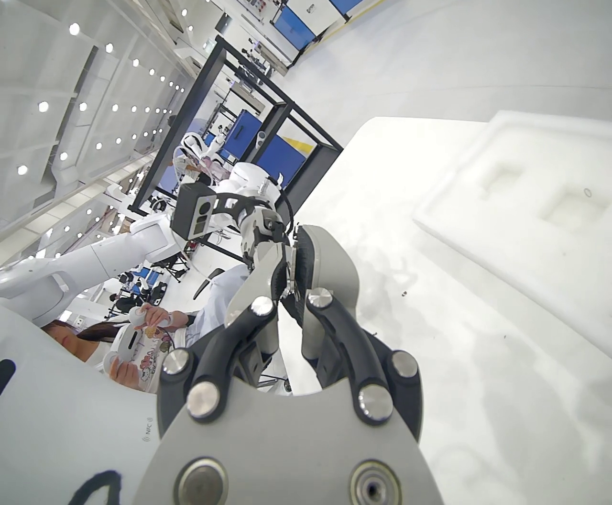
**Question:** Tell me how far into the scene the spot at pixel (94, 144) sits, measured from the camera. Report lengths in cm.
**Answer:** 471.6 centimeters

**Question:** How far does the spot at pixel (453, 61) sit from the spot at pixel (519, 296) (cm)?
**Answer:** 182.7 centimeters

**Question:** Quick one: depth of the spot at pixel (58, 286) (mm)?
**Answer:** 438 millimeters

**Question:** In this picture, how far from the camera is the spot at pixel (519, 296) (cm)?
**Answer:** 24.6 centimeters

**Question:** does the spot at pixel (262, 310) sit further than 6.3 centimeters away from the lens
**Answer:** yes

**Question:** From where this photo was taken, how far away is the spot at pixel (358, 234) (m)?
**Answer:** 0.499 meters

